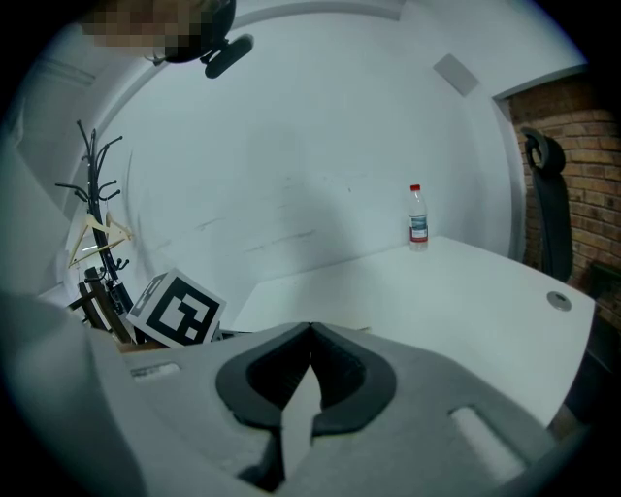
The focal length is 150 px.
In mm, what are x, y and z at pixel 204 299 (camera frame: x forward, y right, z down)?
(113, -98, 48)

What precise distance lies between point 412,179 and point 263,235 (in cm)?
62.8

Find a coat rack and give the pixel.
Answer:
[98, 195]

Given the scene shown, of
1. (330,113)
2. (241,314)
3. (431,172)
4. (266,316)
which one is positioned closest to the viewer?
(266,316)

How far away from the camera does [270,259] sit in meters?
0.552

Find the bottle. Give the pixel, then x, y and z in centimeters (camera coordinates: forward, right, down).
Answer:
[417,218], at (41.9, 35.2, -9.2)

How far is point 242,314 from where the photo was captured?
0.386m

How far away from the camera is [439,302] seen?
0.764ft

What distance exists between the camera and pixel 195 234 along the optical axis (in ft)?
1.716

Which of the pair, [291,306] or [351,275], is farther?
[351,275]

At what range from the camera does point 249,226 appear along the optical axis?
1.713 ft

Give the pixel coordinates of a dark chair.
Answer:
(543,195)

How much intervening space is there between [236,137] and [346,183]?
0.452m

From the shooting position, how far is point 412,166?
0.474m

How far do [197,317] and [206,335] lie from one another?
17mm

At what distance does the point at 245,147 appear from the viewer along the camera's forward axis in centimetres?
45.1

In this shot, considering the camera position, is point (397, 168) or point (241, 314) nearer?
point (241, 314)

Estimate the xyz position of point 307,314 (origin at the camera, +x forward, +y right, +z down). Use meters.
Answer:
(0.327, -0.010, 0.161)

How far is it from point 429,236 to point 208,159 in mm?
968

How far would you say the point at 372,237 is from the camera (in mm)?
538
